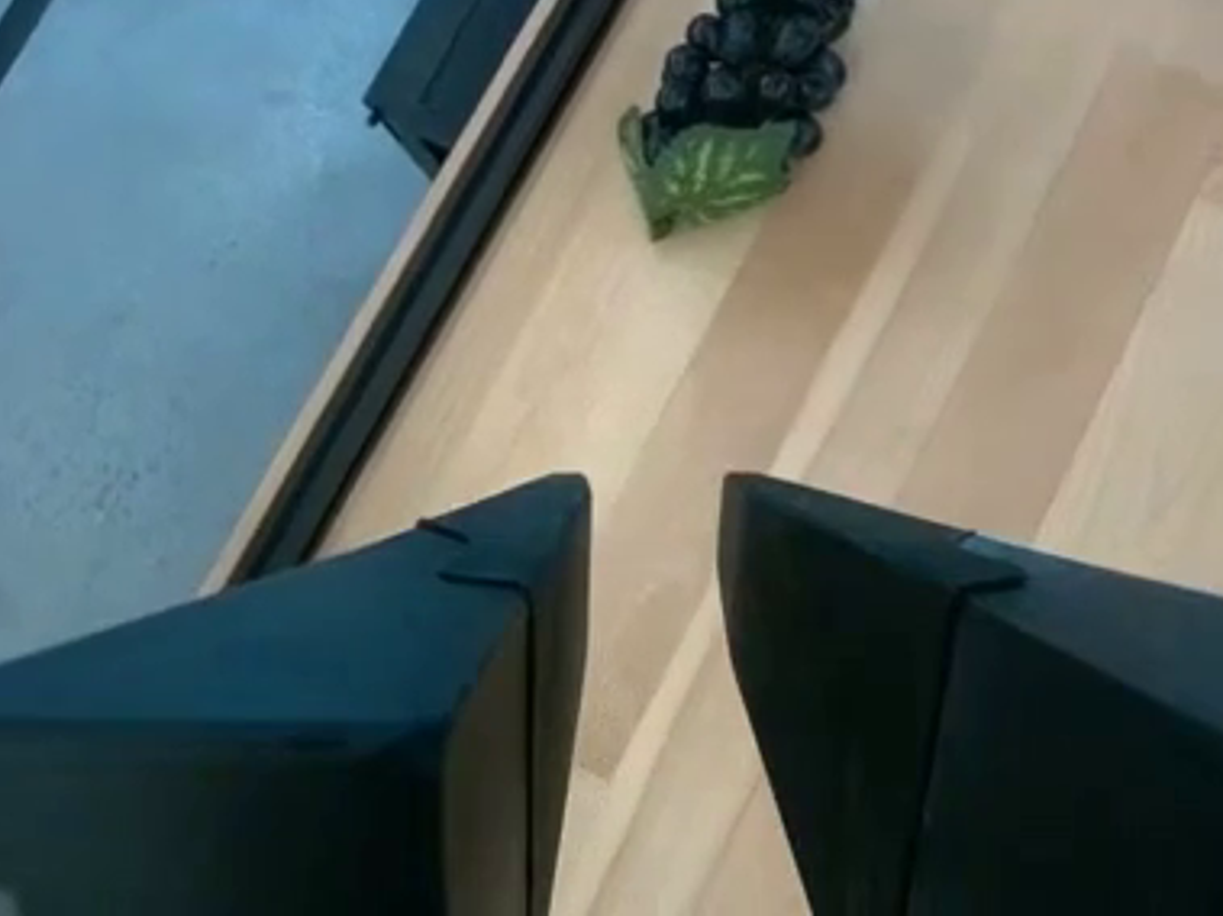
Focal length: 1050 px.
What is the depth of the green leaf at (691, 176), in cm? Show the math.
True size ≈ 6.1 cm
Edges: (627, 172), (784, 184)
Size in pixels = √((784 − 627)² + (184 − 172)²) = 157 px
Depth = focal length × true size ÷ size in pixels = 1050 × 6.1 ÷ 157 = 40.8 cm
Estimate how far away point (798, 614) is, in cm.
7.9
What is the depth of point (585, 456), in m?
0.408
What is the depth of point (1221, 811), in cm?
3.9
